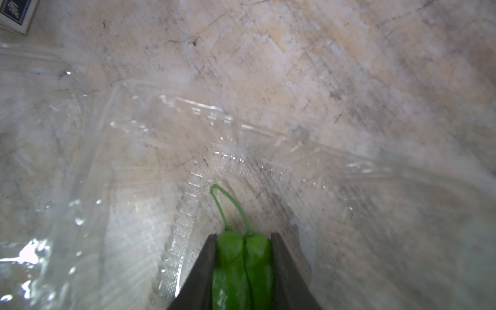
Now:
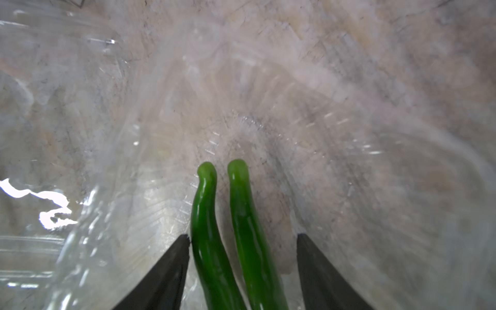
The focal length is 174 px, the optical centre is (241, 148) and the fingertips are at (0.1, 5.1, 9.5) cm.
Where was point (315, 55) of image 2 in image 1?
[301, 68]
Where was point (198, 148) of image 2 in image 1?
[178, 187]
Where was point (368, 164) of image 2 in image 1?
[374, 186]
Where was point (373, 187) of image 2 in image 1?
[382, 210]
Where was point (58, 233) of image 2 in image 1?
out of view
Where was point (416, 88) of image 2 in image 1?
[413, 95]
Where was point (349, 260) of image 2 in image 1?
[367, 300]
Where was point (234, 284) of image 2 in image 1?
out of view
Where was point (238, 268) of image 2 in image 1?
out of view
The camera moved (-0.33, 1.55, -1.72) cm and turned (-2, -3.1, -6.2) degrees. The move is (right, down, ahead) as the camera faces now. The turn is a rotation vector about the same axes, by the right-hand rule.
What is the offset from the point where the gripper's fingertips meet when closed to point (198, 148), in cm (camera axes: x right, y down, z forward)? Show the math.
Same point in image 1: (178, 187)
Lens distortion: small, but non-square pixels can throw off triangulation
Estimated depth ≈ 13.0 cm
Right of the camera = (x - centre x) · depth / focal length = (198 - 241) · 13.0 / 174 = -3.2 cm
Down from the camera = (y - centre y) · depth / focal length = (148 - 148) · 13.0 / 174 = 0.0 cm
Offset = (right, down, depth) - fingertips = (-3.2, 0.0, 13.0) - (0.1, 5.1, 9.5) = (-3.3, -5.1, 3.5) cm
Between the fingers? no
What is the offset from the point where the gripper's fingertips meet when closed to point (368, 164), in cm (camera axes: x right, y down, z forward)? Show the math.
Same point in image 1: (374, 186)
Lens distortion: small
With the camera's turn undone = (374, 186) rotated by (2, 3.1, 6.2) degrees = (383, 196)
Shift in y = 196 - 164 = 32 px
Pixels from centre = 196 - 148 = 48 px
Depth = (focal length · move down - pixels from centre · move ahead) / shift = (174 · 1.55 - 48 · (-1.72)) / 32 = (269.7 - (-82.56)) / 32 = 352.26 / 32 = 11.0 cm
Right of the camera = (x - centre x) · depth / focal length = (368 - 241) · 11.0 / 174 = 8.0 cm
Down from the camera = (y - centre y) · depth / focal length = (164 - 148) · 11.0 / 174 = 1.0 cm
Offset = (right, down, depth) - fingertips = (8.0, 1.0, 11.0) - (0.1, 5.1, 9.5) = (7.9, -4.1, 1.5) cm
Between the fingers? no
